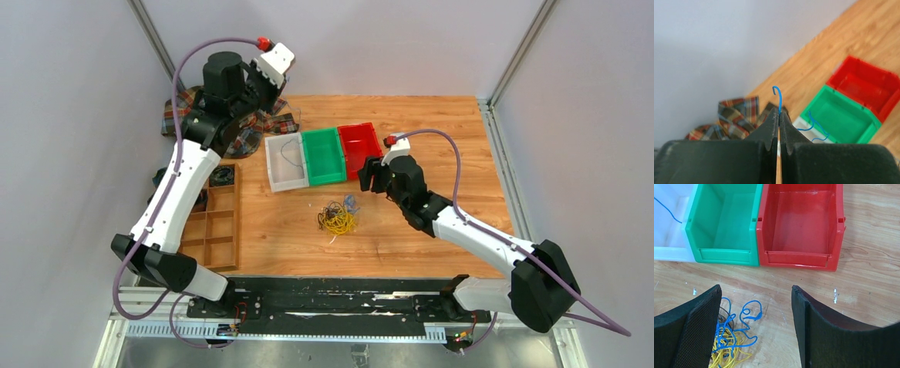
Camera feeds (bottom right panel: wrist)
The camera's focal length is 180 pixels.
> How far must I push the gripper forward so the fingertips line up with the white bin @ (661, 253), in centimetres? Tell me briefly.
Along the tool axis, the white bin @ (661, 253) sits beyond the tool tip by 15.9 cm.
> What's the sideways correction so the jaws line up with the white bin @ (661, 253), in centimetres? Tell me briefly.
The lateral offset of the white bin @ (661, 253) from the gripper fingertips is 19.1 cm left.
